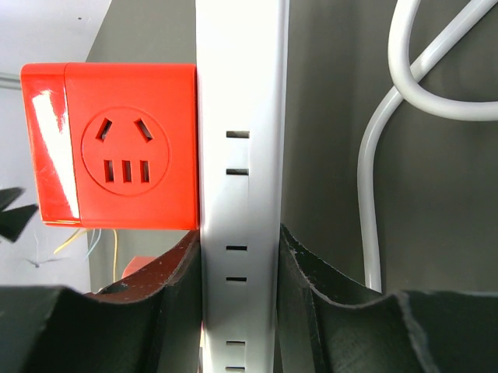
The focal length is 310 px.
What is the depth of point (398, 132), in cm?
13.9
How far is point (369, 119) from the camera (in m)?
0.15
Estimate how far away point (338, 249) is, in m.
0.17
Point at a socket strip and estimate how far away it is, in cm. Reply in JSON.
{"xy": [241, 34], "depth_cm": 9.6}
